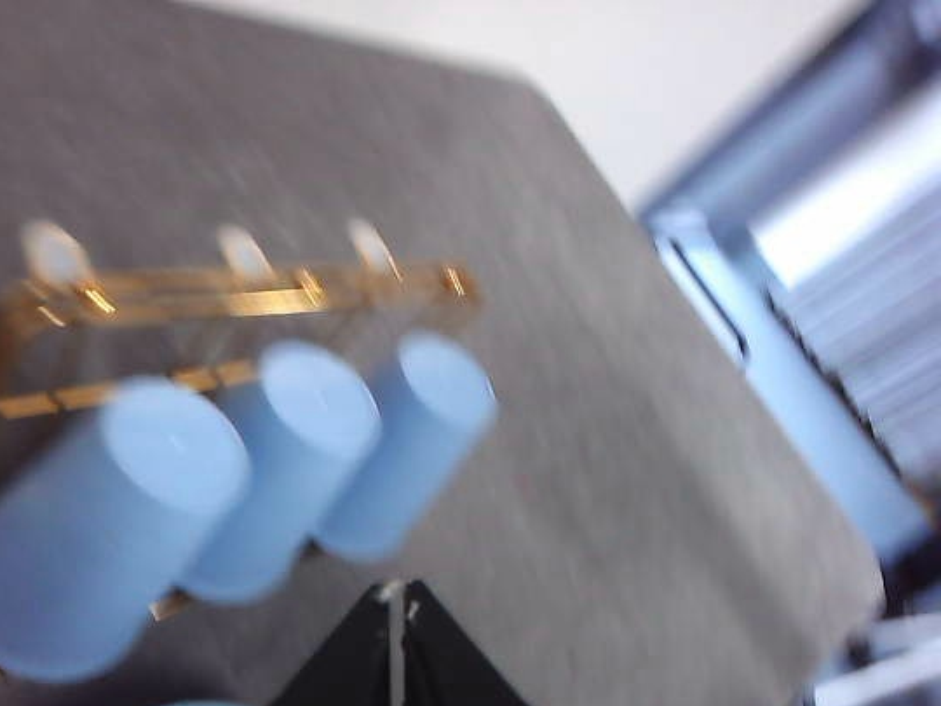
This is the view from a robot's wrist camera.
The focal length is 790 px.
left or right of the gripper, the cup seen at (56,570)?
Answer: left
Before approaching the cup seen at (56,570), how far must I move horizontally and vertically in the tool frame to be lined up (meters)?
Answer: left 0.12 m; down 0.08 m
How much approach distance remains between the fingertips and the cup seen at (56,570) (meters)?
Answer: 0.14 m
